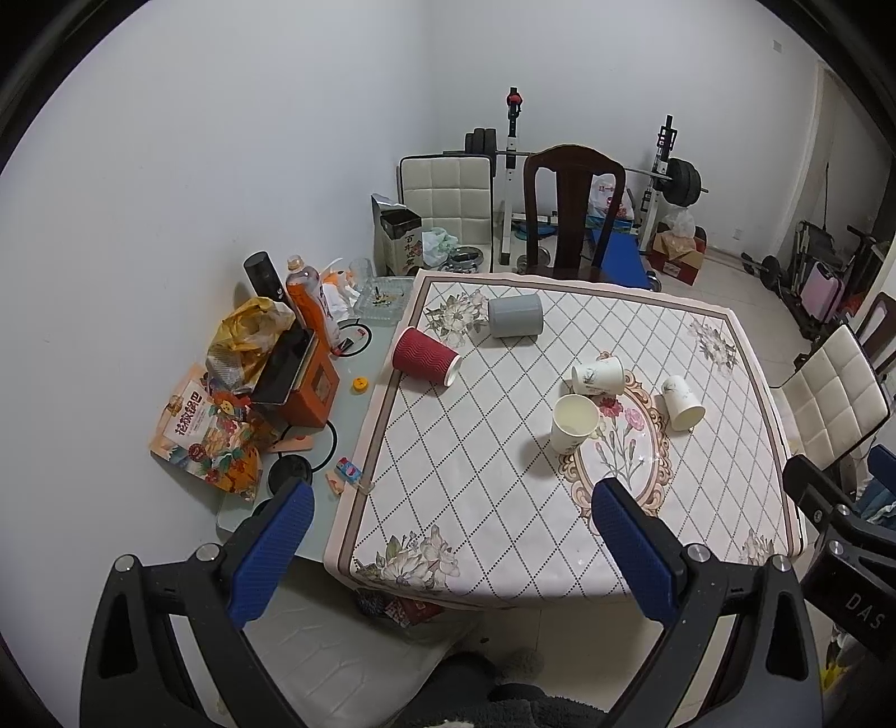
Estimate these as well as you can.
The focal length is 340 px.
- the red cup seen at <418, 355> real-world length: 5 inches
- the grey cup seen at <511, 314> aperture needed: 4 inches
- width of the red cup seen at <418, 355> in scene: 3 inches
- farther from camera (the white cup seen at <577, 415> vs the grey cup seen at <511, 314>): the grey cup
